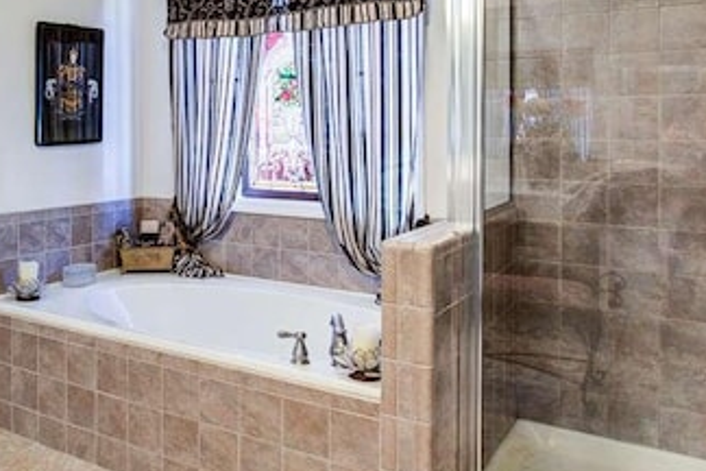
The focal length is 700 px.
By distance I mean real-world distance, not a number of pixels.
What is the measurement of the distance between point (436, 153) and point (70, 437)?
1937 mm

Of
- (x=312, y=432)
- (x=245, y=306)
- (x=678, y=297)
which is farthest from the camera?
(x=245, y=306)

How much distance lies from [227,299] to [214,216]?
46 cm

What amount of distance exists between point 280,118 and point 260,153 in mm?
214

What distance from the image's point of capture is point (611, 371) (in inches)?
118

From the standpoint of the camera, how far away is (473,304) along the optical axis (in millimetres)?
2489

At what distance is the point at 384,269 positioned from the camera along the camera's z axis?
7.22 feet

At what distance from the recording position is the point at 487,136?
2.51 meters

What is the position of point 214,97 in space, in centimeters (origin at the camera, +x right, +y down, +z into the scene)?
(-72, -72, 352)

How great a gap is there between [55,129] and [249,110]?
0.98 m

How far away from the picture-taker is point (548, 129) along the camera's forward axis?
2844mm

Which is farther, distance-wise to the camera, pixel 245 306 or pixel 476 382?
pixel 245 306

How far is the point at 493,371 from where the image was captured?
8.65 ft

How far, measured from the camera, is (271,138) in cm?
359

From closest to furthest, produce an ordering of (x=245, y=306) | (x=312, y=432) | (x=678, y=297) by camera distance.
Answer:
(x=312, y=432), (x=678, y=297), (x=245, y=306)

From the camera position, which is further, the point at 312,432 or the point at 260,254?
the point at 260,254

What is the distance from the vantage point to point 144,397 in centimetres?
261

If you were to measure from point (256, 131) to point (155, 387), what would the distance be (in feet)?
4.95

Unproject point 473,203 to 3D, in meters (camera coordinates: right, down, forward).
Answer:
(0.39, -0.12, 2.49)

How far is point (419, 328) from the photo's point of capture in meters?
2.16

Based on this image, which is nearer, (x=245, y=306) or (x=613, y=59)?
(x=613, y=59)

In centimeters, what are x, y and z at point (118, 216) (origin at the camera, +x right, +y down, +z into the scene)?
(-128, -9, 369)

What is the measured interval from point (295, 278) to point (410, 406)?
4.71 ft
